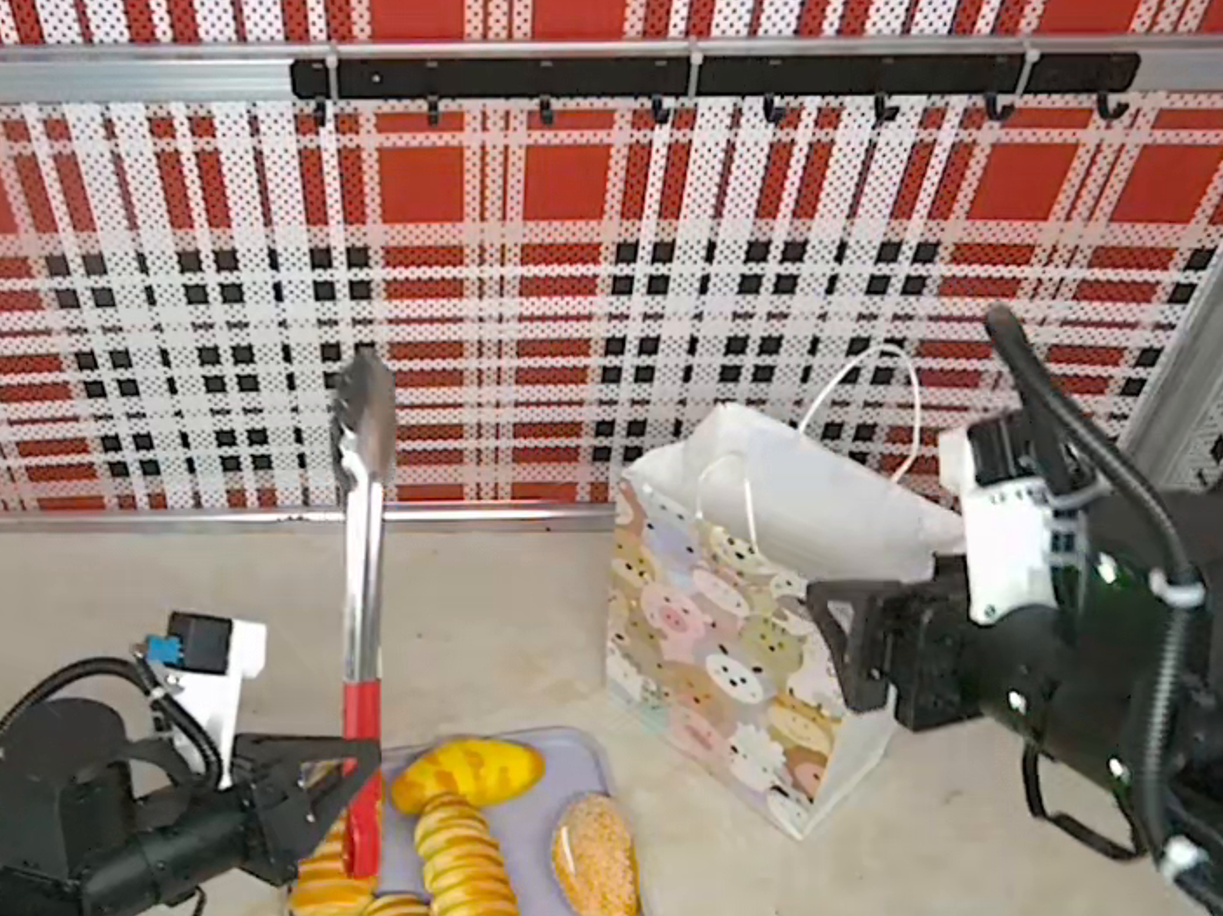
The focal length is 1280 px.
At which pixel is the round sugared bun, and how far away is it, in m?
(594, 855), 0.941 m
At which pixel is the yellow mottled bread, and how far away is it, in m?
(472, 767), 1.008 m
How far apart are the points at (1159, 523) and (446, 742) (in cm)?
66.1
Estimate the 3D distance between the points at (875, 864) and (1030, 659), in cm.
47.9
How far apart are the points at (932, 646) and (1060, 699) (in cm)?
6.3
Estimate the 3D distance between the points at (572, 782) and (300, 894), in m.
0.237
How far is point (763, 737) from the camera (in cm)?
95.7
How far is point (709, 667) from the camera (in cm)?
95.6
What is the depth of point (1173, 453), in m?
1.163
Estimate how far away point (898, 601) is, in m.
0.592
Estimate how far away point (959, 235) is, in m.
1.046
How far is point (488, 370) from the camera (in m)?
1.167
